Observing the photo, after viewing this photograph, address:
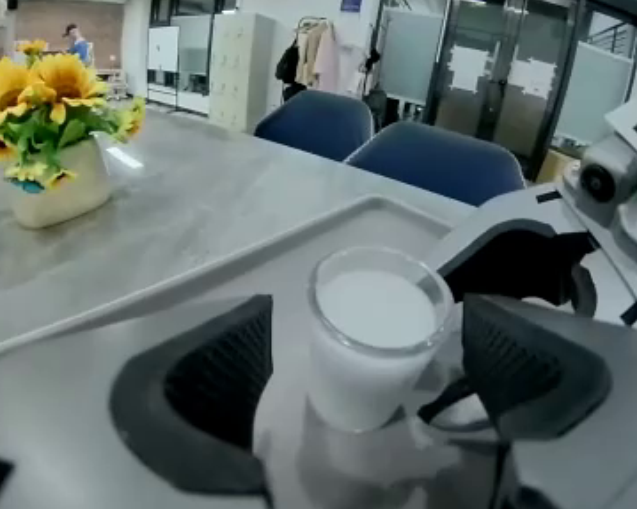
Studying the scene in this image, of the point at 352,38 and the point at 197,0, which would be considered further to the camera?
the point at 197,0

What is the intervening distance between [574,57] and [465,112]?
164.9 centimetres

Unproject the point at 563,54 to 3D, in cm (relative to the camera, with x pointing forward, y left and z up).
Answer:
(175.3, -295.9, 225.9)

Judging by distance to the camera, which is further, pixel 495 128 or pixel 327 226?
pixel 495 128

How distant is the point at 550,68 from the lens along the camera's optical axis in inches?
76.26

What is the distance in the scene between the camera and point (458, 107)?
280.7cm

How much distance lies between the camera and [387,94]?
3.159 m

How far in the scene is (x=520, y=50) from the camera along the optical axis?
2011mm

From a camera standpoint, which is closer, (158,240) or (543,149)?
(158,240)

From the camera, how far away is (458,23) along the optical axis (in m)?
2.190

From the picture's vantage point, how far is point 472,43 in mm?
2257

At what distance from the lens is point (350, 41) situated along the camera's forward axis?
2634mm

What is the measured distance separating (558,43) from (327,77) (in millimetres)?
3066

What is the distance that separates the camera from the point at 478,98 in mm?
2618

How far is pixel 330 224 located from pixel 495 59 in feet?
12.212

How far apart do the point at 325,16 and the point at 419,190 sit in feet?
12.384

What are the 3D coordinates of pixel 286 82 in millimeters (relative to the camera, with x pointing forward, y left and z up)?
(2959, 492, 2141)
